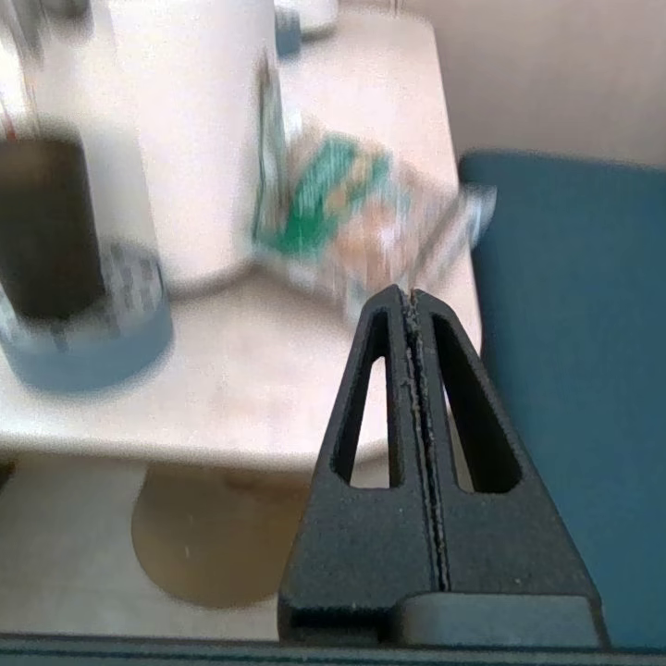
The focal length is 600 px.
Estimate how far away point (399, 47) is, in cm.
99.7
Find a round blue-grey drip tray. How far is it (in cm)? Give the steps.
Position in the image: (78, 354)
Edges: (5, 353), (164, 291)
Apparent span = sqrt((164 - 5)^2 + (353 - 291)^2) = 171 px
Real span: about 11.2 cm
Depth = focal length * real span / apparent span = 600 * 11.2 / 171 = 39.3 cm
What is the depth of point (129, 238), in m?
0.463
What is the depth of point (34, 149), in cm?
35.7
